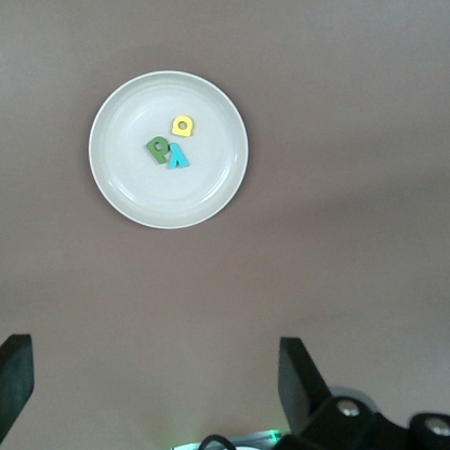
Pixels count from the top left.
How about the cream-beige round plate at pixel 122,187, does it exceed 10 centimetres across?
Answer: yes
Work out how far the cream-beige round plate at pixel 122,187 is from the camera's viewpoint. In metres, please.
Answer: The range from the camera to the cream-beige round plate at pixel 122,187 is 0.547 metres.
